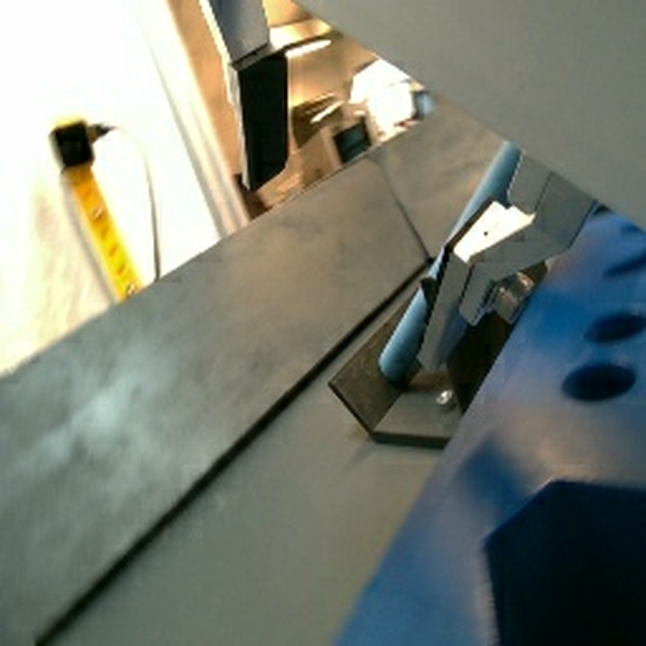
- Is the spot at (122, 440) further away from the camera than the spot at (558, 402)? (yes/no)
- Yes.
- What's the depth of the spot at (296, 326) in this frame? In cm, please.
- 44.7 cm.
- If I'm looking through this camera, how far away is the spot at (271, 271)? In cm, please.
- 49.6 cm.
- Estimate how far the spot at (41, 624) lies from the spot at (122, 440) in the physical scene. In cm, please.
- 11.2 cm.
